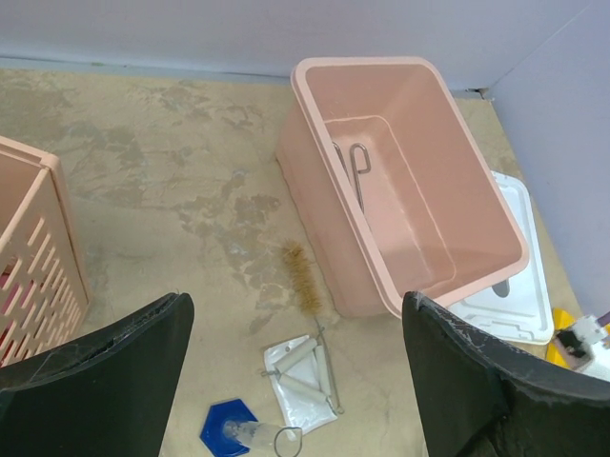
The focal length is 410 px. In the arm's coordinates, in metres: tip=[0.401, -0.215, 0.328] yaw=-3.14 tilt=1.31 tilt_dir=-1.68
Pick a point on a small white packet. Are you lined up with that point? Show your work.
Small white packet: pixel (306, 413)
Going straight down, the gripper lands at: (182, 382)
Offset right in the image ~ 0.132 m
Offset up in the image ~ -0.026 m
Image right, in the arm's axes = (cos(yaw), sin(yaw)) = (cos(-3.14), sin(-3.14)) = (-1.000, -0.002)
Image up, in the arm's axes = (-sin(yaw), cos(yaw)) = (0.002, -1.000)
Move = offset right * image right + offset up * image up = 0.132 * (-1.000, -0.002) + (-0.026) * (0.002, -1.000) = (-0.132, 0.026) m
Goal = tip + move = (0.401, -0.215) + (-0.132, 0.026) = (0.269, -0.189) m
Length of the move = sqrt((-0.132)**2 + 0.026**2) = 0.135 m
Lined up (within 0.02 m)? 0.135 >= 0.02, so no
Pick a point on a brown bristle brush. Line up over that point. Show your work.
Brown bristle brush: pixel (294, 257)
Going straight down, the gripper lands at: (182, 382)
Offset right in the image ~ 0.112 m
Offset up in the image ~ 0.151 m
Image right, in the arm's axes = (cos(yaw), sin(yaw)) = (cos(-3.14), sin(-3.14)) = (-1.000, -0.002)
Image up, in the arm's axes = (-sin(yaw), cos(yaw)) = (0.002, -1.000)
Move = offset right * image right + offset up * image up = 0.112 * (-1.000, -0.002) + 0.151 * (0.002, -1.000) = (-0.112, -0.151) m
Goal = tip + move = (0.401, -0.215) + (-0.112, -0.151) = (0.289, -0.366) m
Length of the move = sqrt((-0.112)**2 + (-0.151)**2) = 0.188 m
Lined up to begin with (within 0.02 m)? 0.188 >= 0.02, so no
